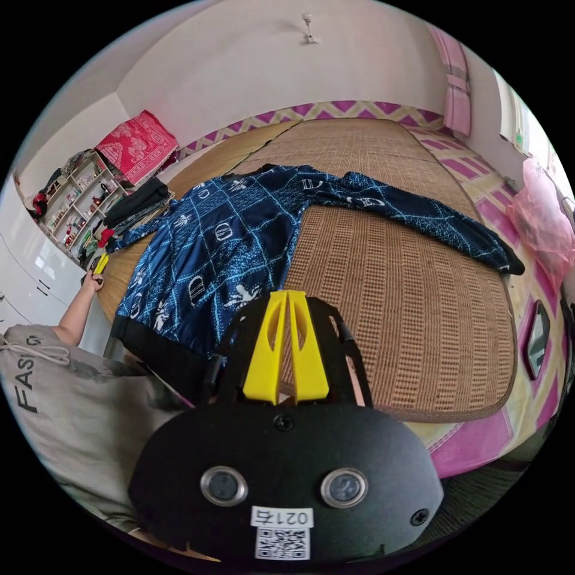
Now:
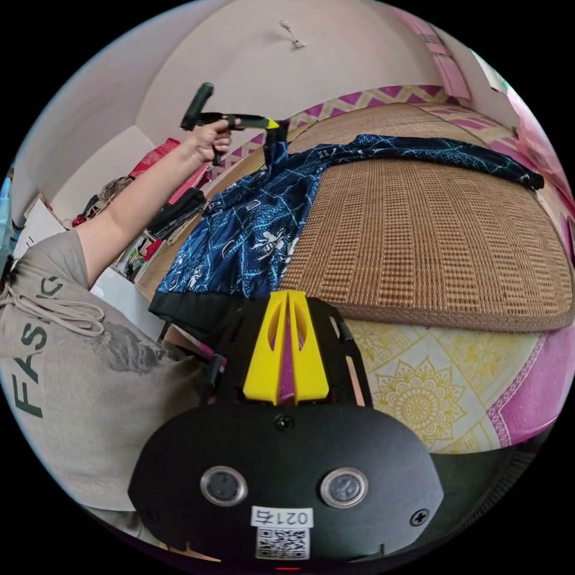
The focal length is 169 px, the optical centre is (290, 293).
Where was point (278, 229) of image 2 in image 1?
[253, 286]
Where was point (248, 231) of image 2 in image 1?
[220, 280]
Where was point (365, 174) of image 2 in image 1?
[349, 233]
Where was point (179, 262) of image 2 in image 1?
[139, 281]
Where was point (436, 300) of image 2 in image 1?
[384, 398]
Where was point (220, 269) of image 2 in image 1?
[189, 317]
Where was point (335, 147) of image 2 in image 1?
[322, 179]
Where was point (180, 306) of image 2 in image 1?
[148, 346]
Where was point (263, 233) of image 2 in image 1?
[237, 287]
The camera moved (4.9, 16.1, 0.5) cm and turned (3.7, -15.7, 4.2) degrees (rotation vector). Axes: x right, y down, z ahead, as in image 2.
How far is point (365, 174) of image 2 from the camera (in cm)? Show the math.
Same point in image 1: (349, 233)
Lens distortion: too large to triangulate
Estimated depth ~ 34.9 cm
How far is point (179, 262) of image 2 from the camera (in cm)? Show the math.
Same point in image 1: (139, 281)
Lens distortion: too large to triangulate
Estimated depth ~ 62.9 cm
